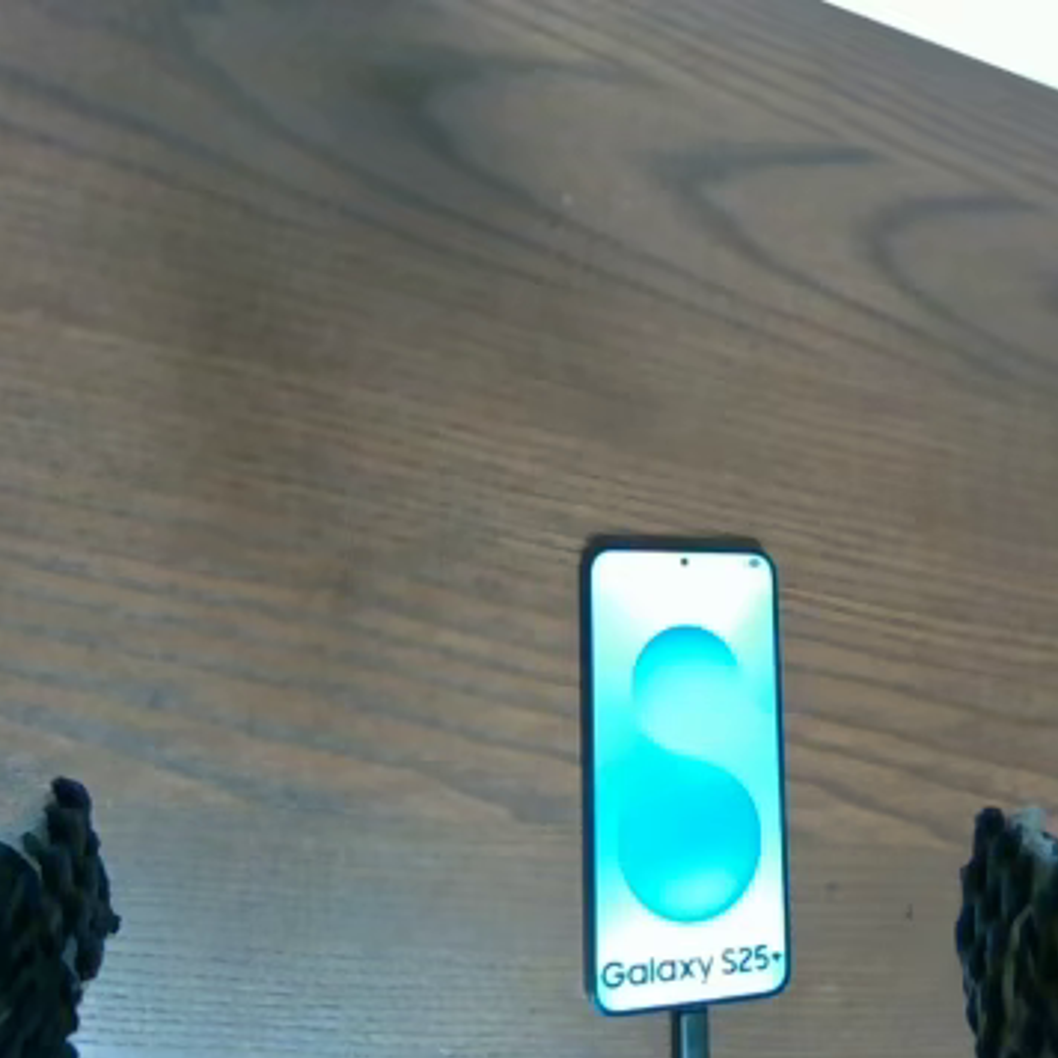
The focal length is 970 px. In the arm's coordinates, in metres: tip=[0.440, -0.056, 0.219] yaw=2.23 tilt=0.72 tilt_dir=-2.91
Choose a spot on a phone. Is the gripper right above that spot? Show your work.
Phone: at (685, 762)
Spot straight below the gripper: (294, 765)
Gap right in the picture: about 0.130 m
Gap up in the picture: about 0.000 m
Picture right, in the arm's axes = (cos(yaw), sin(yaw)) = (cos(2.23), sin(2.23)) = (-0.612, 0.790)
Picture up, in the arm's axes = (-sin(yaw), cos(yaw)) = (-0.790, -0.612)
Move = gap right * picture right + gap up * picture up = 0.130 * (-0.612, 0.790) + 0.000 * (-0.790, -0.612) = (-0.080, 0.103) m
Goal = tip + move = (0.440, -0.056) + (-0.080, 0.103) = (0.360, 0.047) m
Length of the move = sqrt((-0.080)^2 + 0.103^2) = 0.130 m
Lined up (within 0.02 m)? 0.130 >= 0.02, so no
